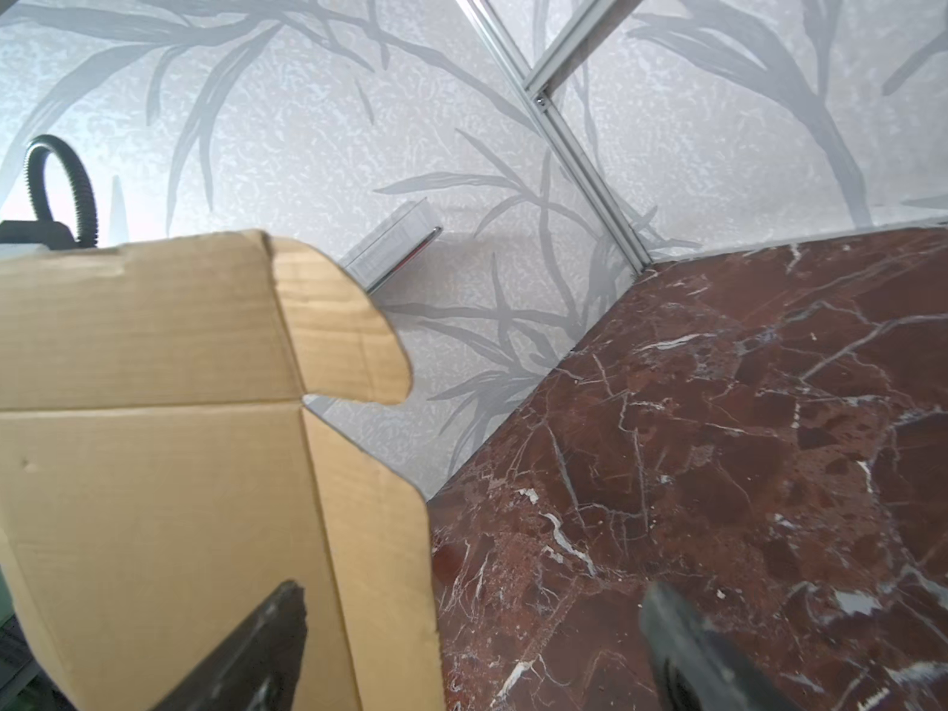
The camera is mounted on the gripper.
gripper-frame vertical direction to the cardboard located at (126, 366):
up
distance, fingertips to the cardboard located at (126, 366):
5.2 inches
